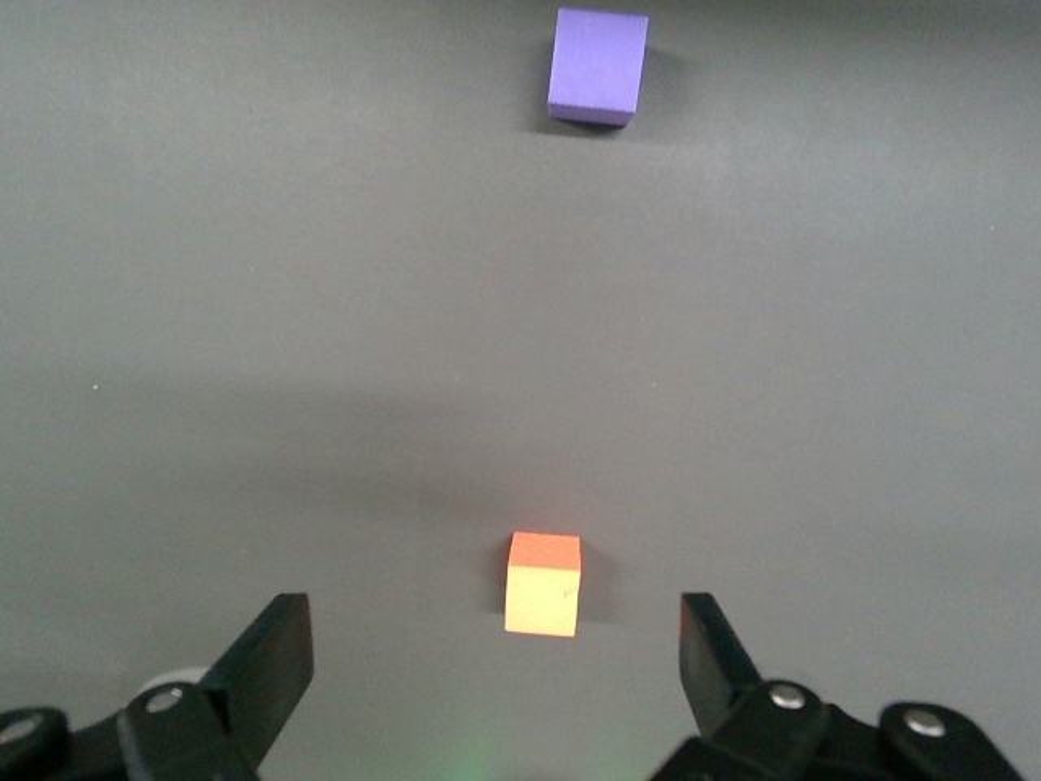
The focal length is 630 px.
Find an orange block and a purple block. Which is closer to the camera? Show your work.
Orange block: at (544, 583), depth ≈ 51.9 cm
Purple block: at (597, 65), depth ≈ 42.8 cm
Comparison: 42.8 < 51.9
Answer: purple block
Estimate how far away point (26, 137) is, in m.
0.516
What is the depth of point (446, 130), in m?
0.496
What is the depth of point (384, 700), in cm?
62.3
